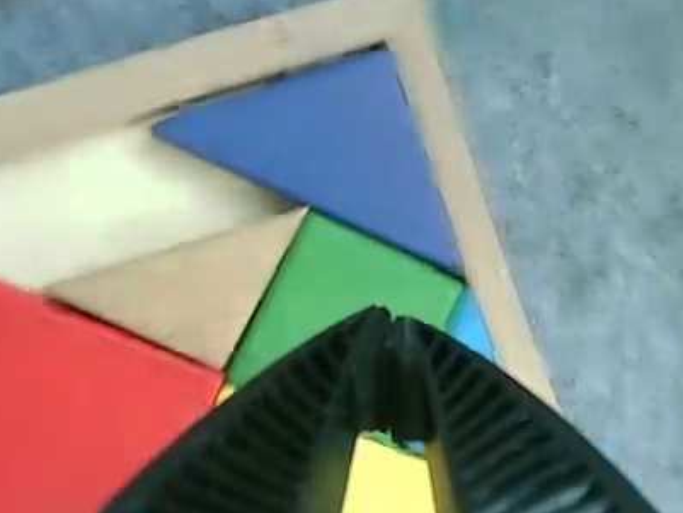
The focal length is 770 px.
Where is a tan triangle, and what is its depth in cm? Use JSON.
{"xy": [188, 297], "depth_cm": 15.0}
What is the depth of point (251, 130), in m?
0.152
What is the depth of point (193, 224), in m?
0.152
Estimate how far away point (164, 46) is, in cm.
15.3
